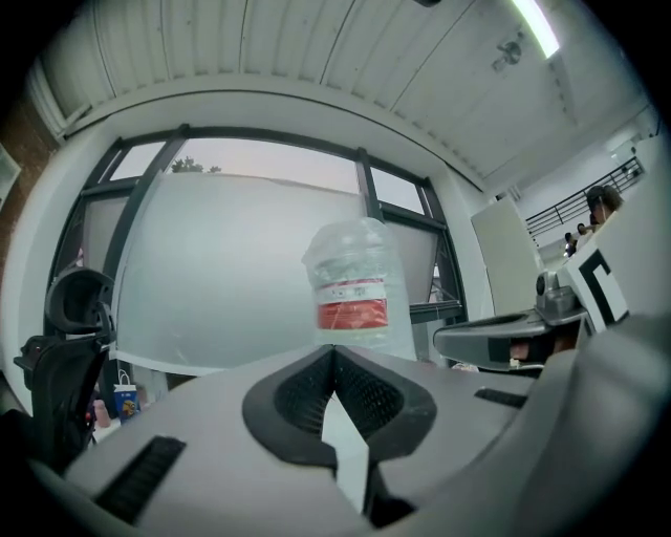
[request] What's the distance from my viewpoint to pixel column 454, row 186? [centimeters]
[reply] Approximately 131.8 centimeters.
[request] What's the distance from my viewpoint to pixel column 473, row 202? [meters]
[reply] Approximately 1.406 meters.
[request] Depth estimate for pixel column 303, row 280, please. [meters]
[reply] Approximately 0.895 meters.
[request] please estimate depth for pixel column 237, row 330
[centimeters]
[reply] Approximately 71.1 centimeters.
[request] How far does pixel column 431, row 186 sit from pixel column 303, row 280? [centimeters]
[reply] Approximately 177.3 centimeters.
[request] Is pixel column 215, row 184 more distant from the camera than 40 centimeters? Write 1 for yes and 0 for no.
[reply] 1
